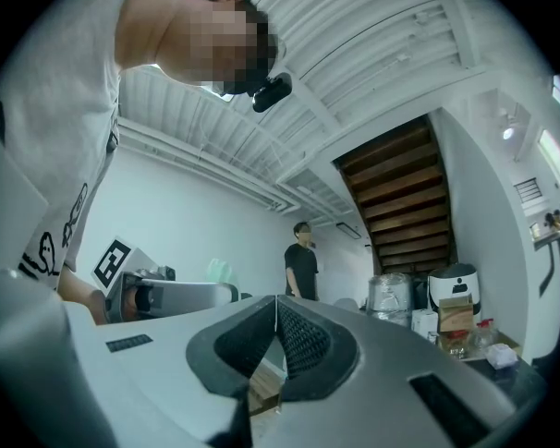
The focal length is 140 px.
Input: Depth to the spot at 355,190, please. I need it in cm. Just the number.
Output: 189.3
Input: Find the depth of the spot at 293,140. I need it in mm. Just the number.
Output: 1660
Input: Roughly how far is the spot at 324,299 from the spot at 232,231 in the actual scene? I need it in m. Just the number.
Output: 2.603
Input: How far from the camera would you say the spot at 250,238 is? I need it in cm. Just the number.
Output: 225.2
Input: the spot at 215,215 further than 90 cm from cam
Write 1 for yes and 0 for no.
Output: 1
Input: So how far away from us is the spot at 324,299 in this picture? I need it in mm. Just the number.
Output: 2969
